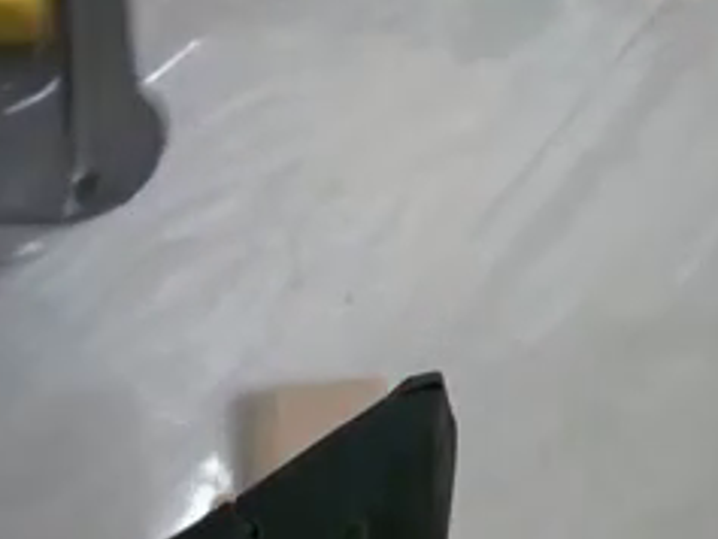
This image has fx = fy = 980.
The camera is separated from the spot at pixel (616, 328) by 34.7 centimetres.
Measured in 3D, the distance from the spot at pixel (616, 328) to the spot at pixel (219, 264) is 14.1 centimetres.
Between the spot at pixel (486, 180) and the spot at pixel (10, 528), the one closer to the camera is the spot at pixel (10, 528).
